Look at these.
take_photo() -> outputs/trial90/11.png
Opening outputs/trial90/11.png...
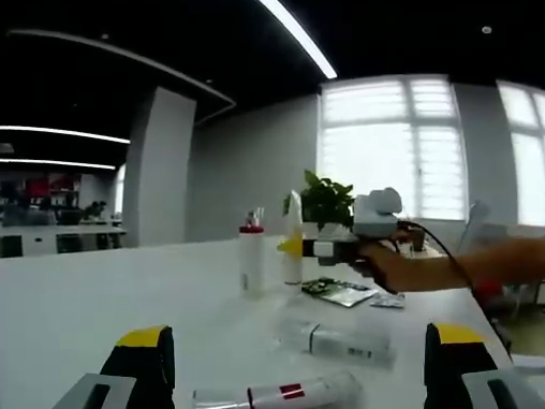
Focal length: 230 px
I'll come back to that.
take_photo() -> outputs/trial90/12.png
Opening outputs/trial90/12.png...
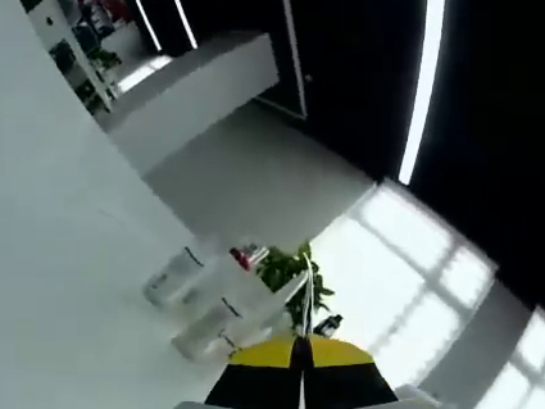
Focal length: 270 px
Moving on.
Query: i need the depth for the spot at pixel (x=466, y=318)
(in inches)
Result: 76.7 in
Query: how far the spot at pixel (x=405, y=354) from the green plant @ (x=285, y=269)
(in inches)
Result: 70.9 in
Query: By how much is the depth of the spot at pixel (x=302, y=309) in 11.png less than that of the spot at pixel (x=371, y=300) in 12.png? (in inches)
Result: 76.7 in
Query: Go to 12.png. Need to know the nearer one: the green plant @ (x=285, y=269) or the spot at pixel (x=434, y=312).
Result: The green plant @ (x=285, y=269)
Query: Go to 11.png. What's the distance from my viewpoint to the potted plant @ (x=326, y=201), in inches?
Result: 39.4 in
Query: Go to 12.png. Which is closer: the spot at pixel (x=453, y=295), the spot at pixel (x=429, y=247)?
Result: The spot at pixel (x=453, y=295)
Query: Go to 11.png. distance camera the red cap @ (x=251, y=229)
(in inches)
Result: 16.3 in
